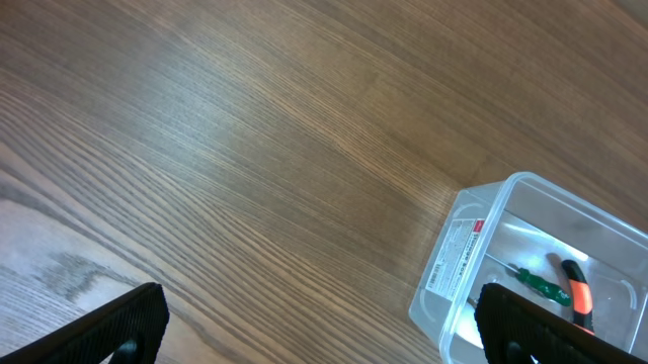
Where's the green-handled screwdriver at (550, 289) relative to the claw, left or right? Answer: Right.
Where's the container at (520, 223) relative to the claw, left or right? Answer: Right.
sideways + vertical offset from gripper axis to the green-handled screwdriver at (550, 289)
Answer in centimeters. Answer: Right by 26.5 cm / down by 20.8 cm.
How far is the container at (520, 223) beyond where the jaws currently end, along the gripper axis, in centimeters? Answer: 25.8 cm.
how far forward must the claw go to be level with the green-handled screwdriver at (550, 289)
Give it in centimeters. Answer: 21.7 cm.
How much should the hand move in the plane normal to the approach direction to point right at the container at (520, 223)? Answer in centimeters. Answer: Right by 23.4 cm / down by 14.3 cm.
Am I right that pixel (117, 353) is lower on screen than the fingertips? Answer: Yes.
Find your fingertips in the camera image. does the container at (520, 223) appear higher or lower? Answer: Higher.
